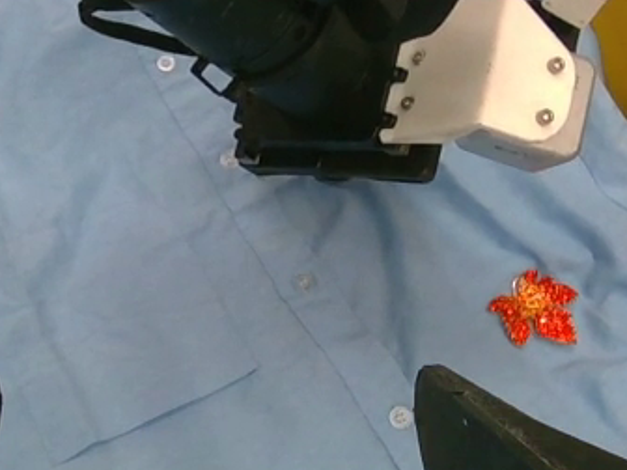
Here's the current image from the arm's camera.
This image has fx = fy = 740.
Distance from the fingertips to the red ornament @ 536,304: 30 centimetres.
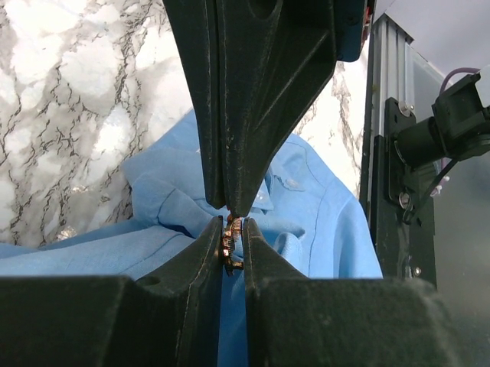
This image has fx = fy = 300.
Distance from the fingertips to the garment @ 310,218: 20 centimetres.
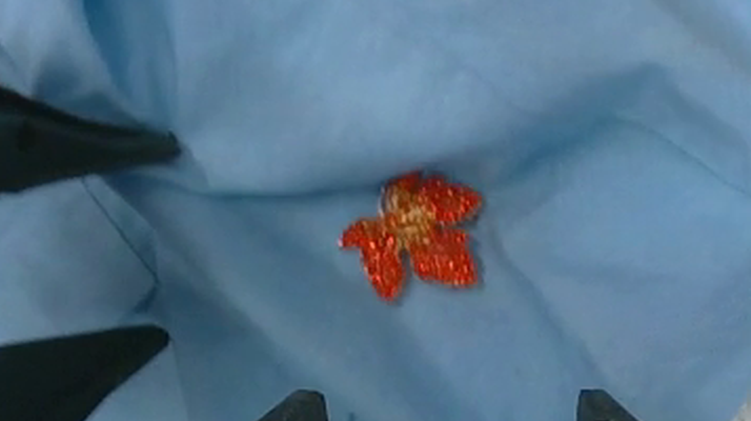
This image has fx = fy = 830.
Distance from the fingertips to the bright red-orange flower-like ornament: 13 centimetres.
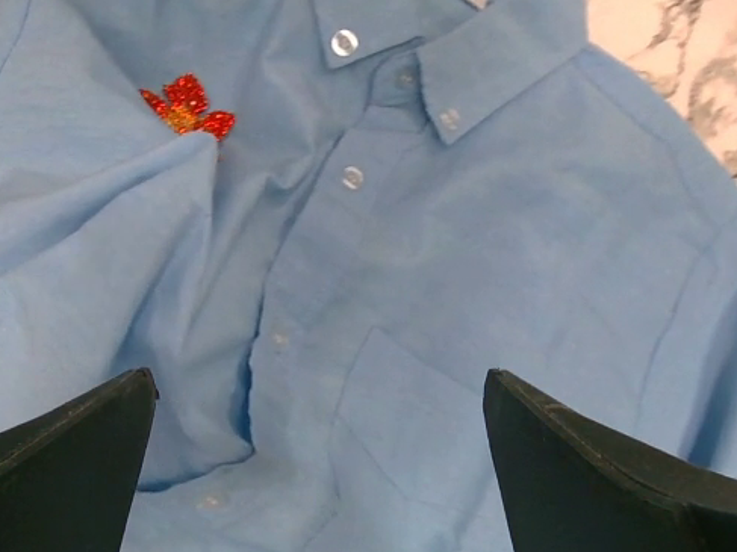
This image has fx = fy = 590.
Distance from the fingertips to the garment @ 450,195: 17 centimetres.
